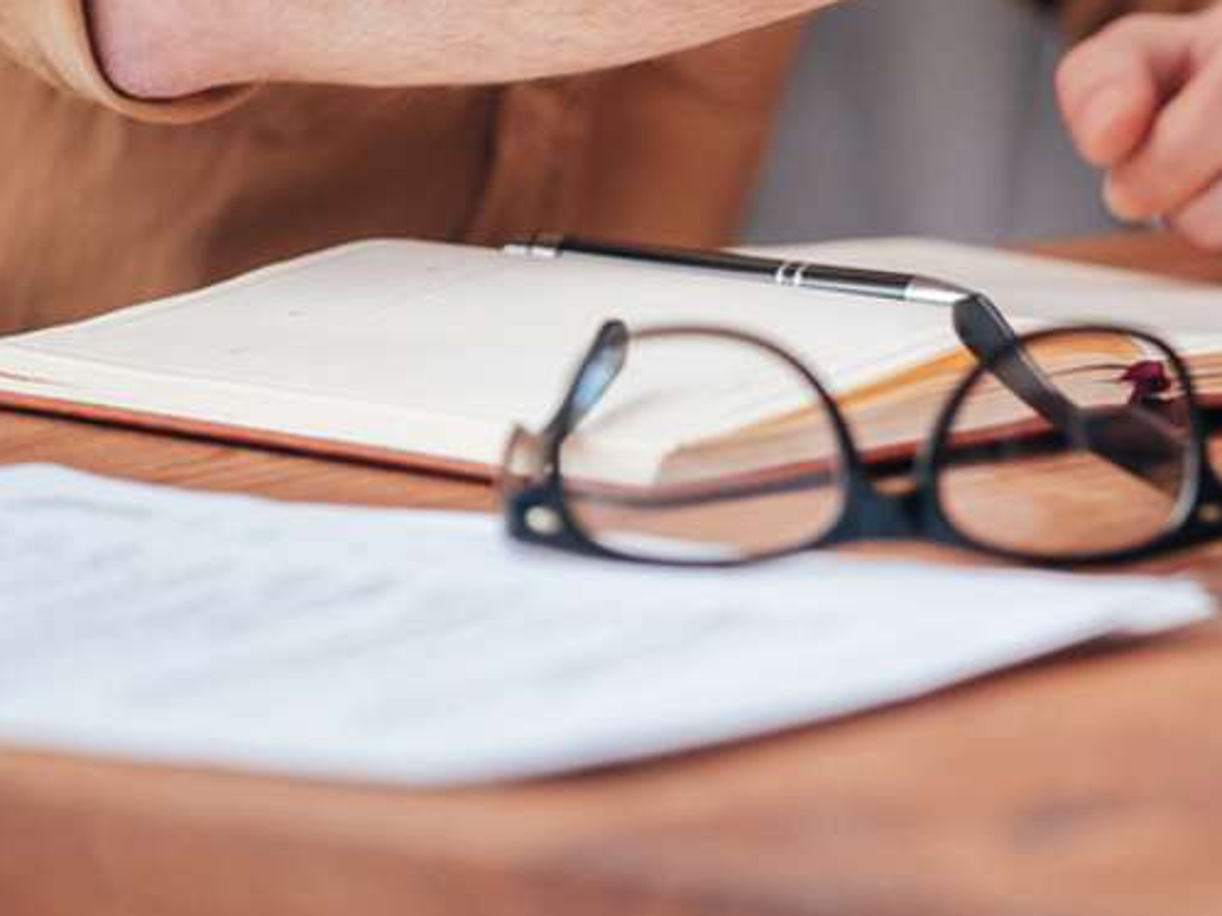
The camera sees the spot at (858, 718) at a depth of 34.5 inches.
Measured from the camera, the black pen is 44.8 inches away.
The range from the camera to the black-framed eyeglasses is 38.5 inches.
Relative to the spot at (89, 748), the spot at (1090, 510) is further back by 5.2 inches.
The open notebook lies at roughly 43.3 inches from the camera.
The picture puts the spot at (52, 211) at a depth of 51.2 inches.
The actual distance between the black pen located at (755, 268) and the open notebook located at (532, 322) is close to 2.3 inches.
